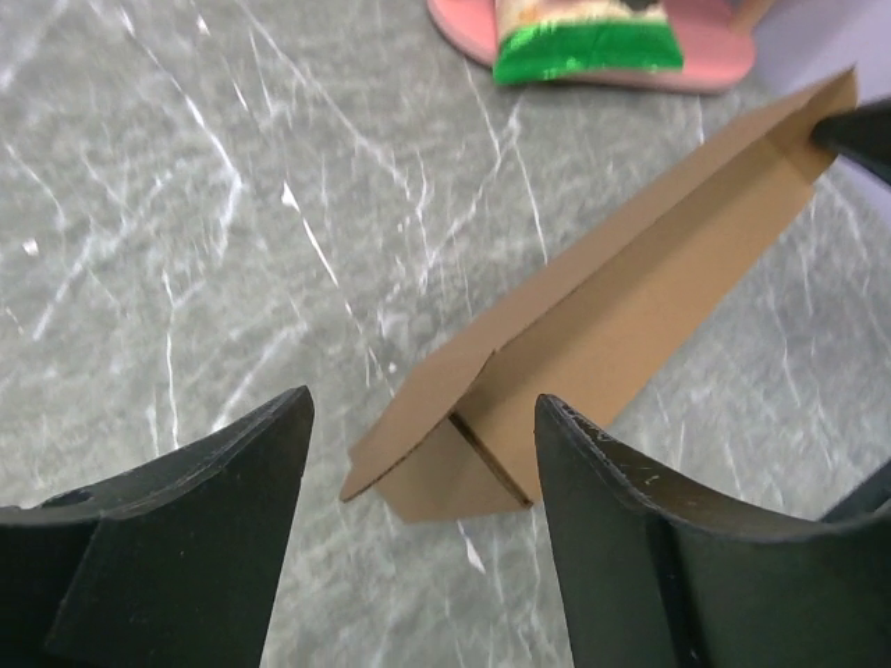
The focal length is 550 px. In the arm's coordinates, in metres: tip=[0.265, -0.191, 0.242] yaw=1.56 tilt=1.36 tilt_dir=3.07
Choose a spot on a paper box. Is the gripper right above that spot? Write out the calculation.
Paper box: pixel (592, 326)
Going straight down, the gripper lands at: (344, 520)
Gap right in the image ≈ 0.078 m
Gap up in the image ≈ 0.054 m
Image right, in the arm's axes = (cos(yaw), sin(yaw)) = (cos(1.56), sin(1.56)) = (0.011, 1.000)
Image up, in the arm's axes = (-sin(yaw), cos(yaw)) = (-1.000, 0.011)
Move = gap right · image right + gap up · image up = 0.078 · (0.011, 1.000) + 0.054 · (-1.000, 0.011) = (-0.053, 0.079) m
Goal = tip + move = (0.265, -0.191) + (-0.053, 0.079) = (0.212, -0.112) m
Length of the move = √((-0.053)² + 0.079²) = 0.095 m
Lined up (within 0.02 m)? 0.095 ≥ 0.02, so no
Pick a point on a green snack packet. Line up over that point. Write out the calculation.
Green snack packet: pixel (549, 38)
Going straight down, the gripper lands at: (344, 520)
Gap right in the image ≈ 0.134 m
Gap up in the image ≈ 0.404 m
Image right, in the arm's axes = (cos(yaw), sin(yaw)) = (cos(1.56), sin(1.56)) = (0.011, 1.000)
Image up, in the arm's axes = (-sin(yaw), cos(yaw)) = (-1.000, 0.011)
Move = gap right · image right + gap up · image up = 0.134 · (0.011, 1.000) + 0.404 · (-1.000, 0.011) = (-0.403, 0.138) m
Goal = tip + move = (0.265, -0.191) + (-0.403, 0.138) = (-0.138, -0.053) m
Length of the move = √((-0.403)² + 0.138²) = 0.426 m
Lined up before moving (within 0.02 m)? 0.426 ≥ 0.02, so no
